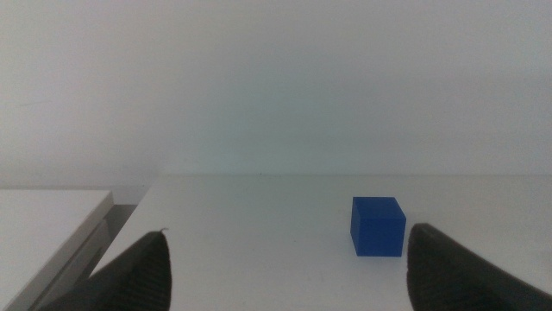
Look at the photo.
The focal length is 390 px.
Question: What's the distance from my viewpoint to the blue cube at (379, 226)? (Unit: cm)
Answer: 43.5 centimeters

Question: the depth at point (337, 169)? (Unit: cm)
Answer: 65.3 centimeters

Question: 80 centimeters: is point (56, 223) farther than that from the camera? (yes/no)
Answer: no

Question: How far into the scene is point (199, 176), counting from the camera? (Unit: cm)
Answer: 65.1 centimeters

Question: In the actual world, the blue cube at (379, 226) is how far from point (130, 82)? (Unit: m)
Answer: 0.420 meters

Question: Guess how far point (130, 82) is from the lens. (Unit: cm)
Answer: 59.9 centimeters

